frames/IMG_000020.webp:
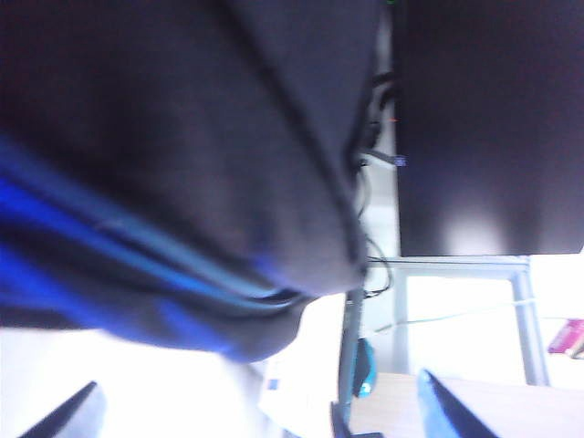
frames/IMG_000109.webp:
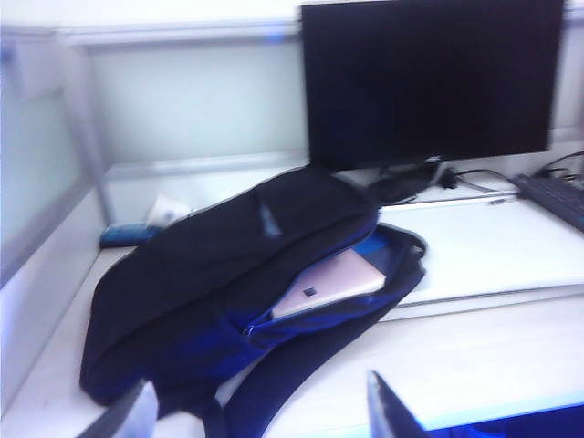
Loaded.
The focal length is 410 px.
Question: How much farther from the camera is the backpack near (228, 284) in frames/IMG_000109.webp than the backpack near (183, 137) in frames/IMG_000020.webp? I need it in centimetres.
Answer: 41.1cm.

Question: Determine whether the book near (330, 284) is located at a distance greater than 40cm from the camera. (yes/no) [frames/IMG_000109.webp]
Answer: Yes.

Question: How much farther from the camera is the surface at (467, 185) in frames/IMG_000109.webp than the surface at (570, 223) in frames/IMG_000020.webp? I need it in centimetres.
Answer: 29.6cm.

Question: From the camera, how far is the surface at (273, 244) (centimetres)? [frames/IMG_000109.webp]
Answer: 51.8cm.

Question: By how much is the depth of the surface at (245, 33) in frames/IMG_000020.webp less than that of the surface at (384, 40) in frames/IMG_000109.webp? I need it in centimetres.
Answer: 69.6cm.

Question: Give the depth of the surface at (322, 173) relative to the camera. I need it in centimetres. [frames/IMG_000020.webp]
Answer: 12.7cm.

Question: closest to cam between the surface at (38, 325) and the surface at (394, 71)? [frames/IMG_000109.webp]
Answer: The surface at (38, 325).

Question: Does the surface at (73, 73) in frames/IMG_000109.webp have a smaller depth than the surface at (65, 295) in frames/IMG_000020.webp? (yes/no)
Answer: No.

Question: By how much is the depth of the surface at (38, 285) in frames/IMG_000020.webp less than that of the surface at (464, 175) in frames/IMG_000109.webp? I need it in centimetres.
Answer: 94.0cm.

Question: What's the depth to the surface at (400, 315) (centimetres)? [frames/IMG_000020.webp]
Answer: 93.4cm.

